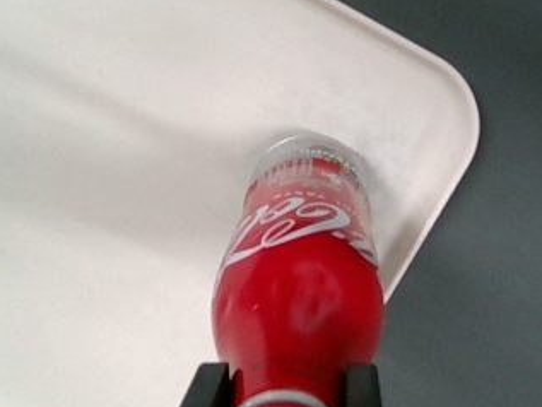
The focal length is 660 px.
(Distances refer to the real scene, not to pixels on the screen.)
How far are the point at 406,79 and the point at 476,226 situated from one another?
76 millimetres

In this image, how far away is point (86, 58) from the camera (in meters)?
0.304

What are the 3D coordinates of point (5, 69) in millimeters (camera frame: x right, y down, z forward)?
(-121, -62, 309)

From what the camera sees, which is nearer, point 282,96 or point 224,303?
point 224,303

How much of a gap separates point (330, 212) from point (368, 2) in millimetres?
140

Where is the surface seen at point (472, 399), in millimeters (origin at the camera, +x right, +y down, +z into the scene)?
(99, 96, 320)

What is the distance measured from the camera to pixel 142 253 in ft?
1.054

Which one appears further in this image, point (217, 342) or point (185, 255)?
point (185, 255)

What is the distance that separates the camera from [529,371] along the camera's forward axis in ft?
1.031

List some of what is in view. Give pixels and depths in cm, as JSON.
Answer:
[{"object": "tray", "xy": [21, 106], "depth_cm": 31.2}]

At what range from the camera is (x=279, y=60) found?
294 millimetres

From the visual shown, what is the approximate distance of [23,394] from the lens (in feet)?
1.131

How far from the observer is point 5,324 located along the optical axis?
33.7cm

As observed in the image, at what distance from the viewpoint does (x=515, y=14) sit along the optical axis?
0.279 meters

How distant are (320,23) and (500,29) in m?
0.079

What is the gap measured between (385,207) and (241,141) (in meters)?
0.073

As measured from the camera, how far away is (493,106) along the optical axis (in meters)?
0.288

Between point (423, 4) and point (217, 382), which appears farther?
point (423, 4)
